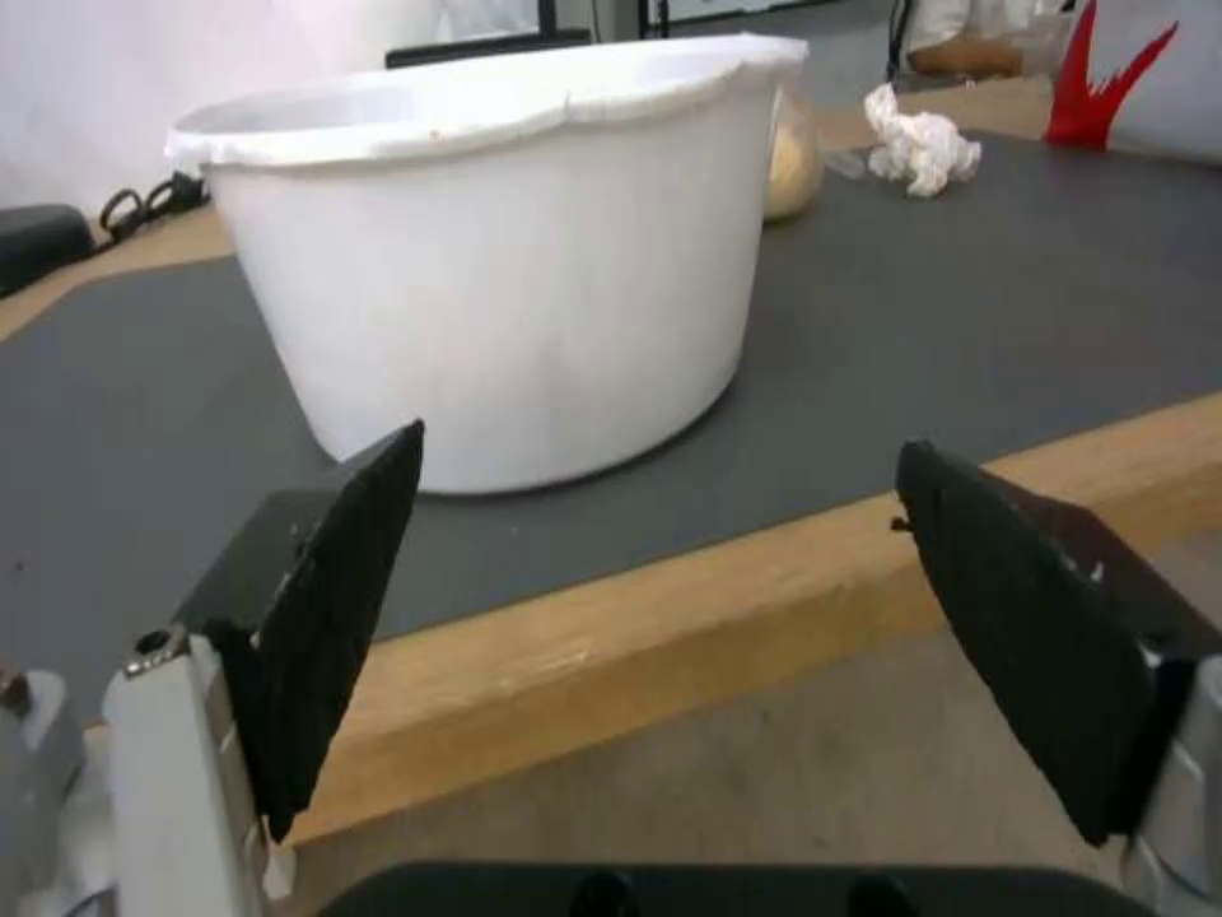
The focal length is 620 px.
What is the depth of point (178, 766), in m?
0.062
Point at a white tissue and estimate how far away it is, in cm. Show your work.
Location: (923, 150)
Endpoints: (867, 120), (967, 179)
Size in pixels = √((967 − 867)² + (179 − 120)²) = 116 px
Physical size ≈ 8.0 cm
Distance from the camera = focal length × physical size ÷ size in pixels = 620 × 8.0 ÷ 116 = 42.8 cm
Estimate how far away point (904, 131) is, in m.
0.435
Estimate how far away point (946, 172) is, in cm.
42.7
